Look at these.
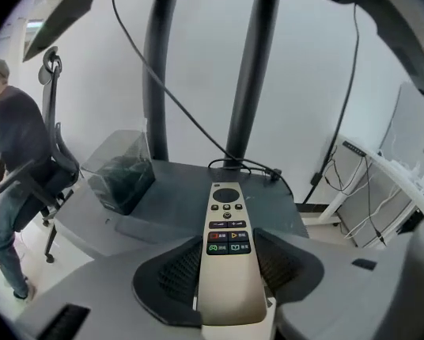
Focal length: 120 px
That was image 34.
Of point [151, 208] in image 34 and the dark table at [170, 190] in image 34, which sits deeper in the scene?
the dark table at [170, 190] in image 34
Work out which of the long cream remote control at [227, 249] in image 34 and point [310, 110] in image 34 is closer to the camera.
the long cream remote control at [227, 249] in image 34
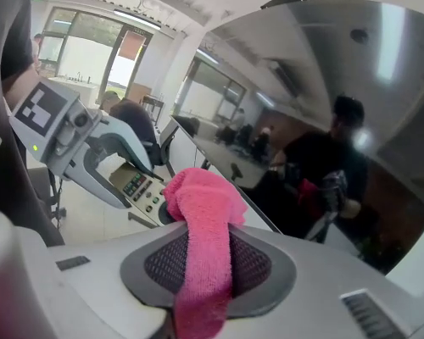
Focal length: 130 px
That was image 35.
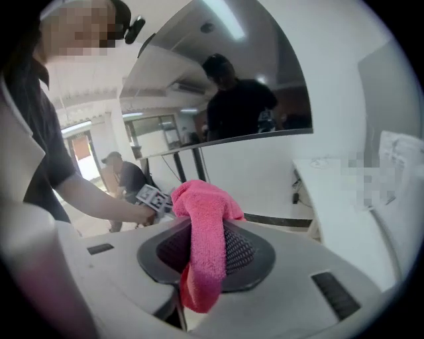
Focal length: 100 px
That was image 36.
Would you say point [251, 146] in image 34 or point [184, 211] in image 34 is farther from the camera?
point [251, 146] in image 34
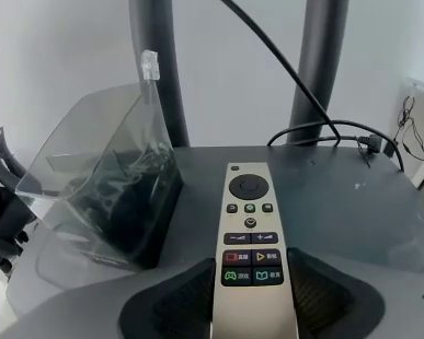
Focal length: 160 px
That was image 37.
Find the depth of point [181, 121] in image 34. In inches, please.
23.3 inches
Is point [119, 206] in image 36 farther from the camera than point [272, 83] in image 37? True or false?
true
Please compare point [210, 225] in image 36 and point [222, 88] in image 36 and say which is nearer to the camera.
point [210, 225] in image 36
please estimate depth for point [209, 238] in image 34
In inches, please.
3.6 inches
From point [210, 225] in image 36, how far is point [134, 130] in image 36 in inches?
34.8 inches
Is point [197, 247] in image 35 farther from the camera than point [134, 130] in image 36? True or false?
false
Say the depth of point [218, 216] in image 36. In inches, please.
3.6 inches
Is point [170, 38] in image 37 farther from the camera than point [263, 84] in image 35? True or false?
false
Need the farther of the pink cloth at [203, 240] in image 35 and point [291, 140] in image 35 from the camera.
point [291, 140] in image 35
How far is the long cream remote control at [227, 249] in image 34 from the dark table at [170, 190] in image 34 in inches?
6.6 inches
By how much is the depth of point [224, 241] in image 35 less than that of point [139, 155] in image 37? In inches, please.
1.2 inches
